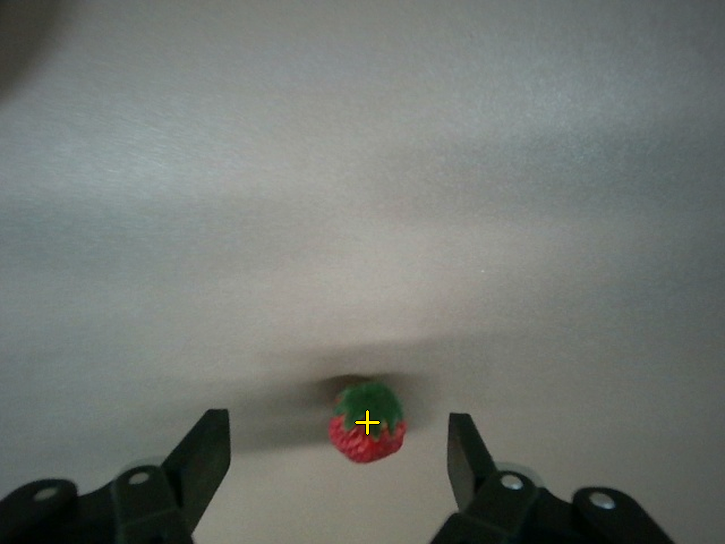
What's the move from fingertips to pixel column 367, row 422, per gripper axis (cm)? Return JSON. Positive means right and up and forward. {"right_cm": 1.1, "up_cm": 0.4, "forward_cm": 0.9}
